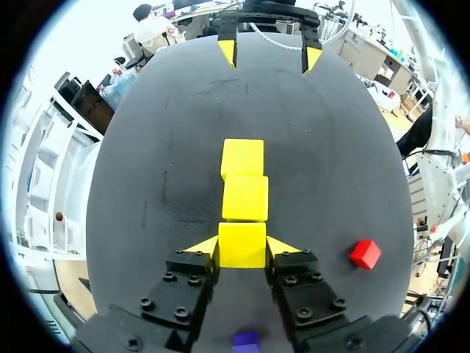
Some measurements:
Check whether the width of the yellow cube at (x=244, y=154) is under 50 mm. Yes.
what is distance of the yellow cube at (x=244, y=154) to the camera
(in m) 0.114 m.
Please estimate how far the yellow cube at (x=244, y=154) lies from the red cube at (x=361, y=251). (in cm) 19.3 cm.
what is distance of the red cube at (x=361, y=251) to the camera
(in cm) 14.0 cm.
